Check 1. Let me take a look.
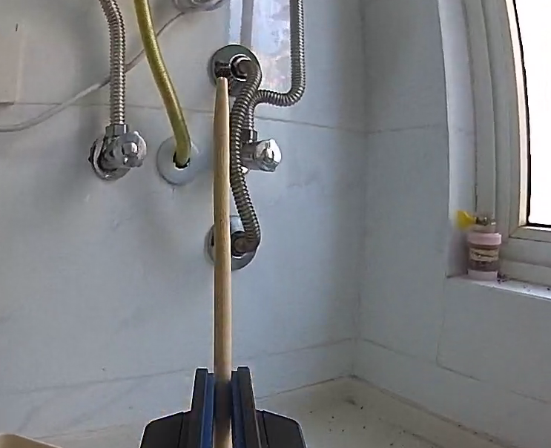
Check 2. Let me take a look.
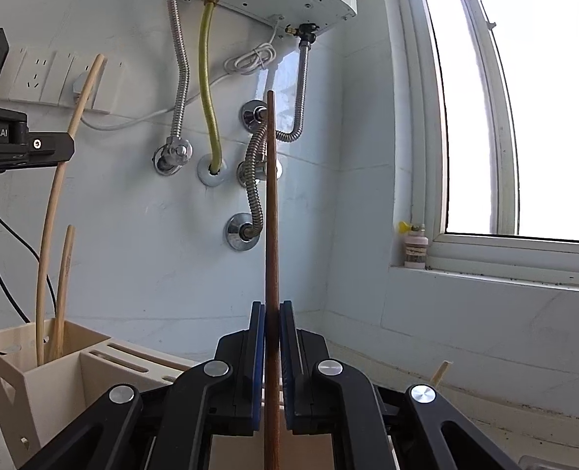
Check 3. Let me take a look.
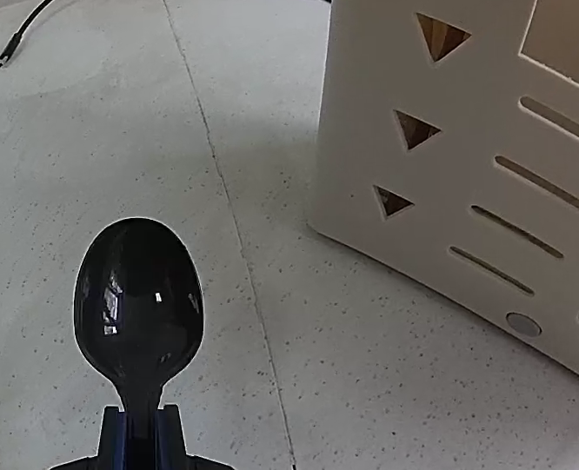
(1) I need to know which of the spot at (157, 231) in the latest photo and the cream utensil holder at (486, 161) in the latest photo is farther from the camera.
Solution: The cream utensil holder at (486, 161) in the latest photo.
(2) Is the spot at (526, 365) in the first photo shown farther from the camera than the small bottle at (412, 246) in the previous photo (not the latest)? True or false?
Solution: False.
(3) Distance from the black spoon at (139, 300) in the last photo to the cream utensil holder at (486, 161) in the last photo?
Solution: Approximately 4.5 inches.
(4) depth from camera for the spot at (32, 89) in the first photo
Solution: Approximately 15.7 inches.
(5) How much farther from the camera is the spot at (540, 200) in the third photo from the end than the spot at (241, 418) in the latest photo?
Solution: 13.3 inches.
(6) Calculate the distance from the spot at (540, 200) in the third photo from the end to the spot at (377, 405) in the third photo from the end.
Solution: Approximately 14.3 inches.
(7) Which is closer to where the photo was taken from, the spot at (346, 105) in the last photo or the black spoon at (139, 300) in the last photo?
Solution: The black spoon at (139, 300) in the last photo.
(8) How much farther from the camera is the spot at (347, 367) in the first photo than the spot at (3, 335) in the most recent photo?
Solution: 18.3 inches.
